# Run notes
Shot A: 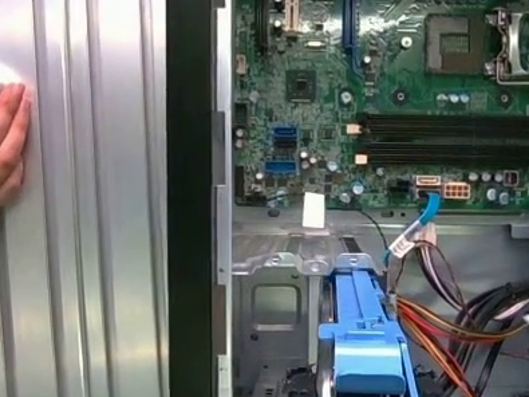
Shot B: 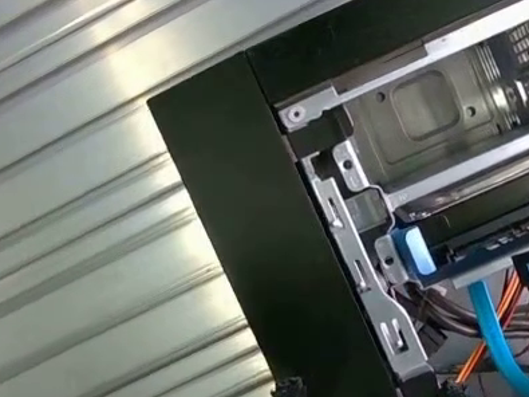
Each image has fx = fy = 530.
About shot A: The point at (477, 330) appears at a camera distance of 12.7 in.
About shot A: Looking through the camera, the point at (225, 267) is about 9.4 in away.
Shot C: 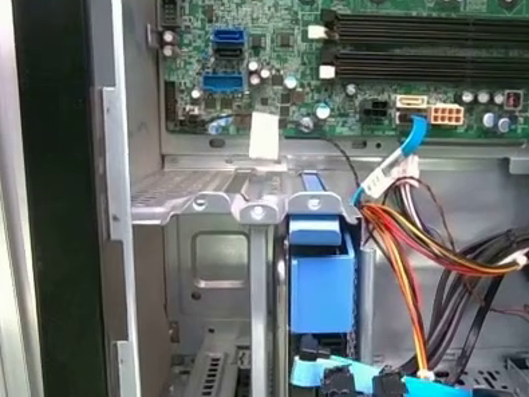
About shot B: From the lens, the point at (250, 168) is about 6.8 in away.
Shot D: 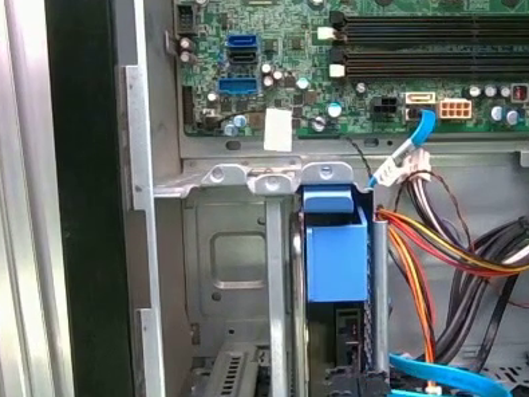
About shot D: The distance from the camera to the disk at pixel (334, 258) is 7.2 in.
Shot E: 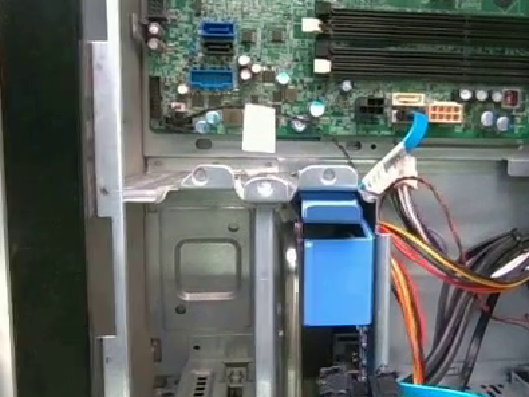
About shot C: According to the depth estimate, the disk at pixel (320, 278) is 7.0 in from the camera.
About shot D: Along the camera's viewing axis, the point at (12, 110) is 13.8 in out.
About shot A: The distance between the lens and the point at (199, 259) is 9.2 in.
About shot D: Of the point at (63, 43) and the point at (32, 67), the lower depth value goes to the point at (63, 43).
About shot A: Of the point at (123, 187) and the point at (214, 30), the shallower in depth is the point at (214, 30).
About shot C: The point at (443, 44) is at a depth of 11.7 in.
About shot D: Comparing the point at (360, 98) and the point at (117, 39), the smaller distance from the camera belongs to the point at (117, 39).
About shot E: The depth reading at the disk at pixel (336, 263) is 6.2 in.
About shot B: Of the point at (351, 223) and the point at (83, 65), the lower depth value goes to the point at (351, 223).
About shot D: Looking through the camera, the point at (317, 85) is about 12.5 in away.
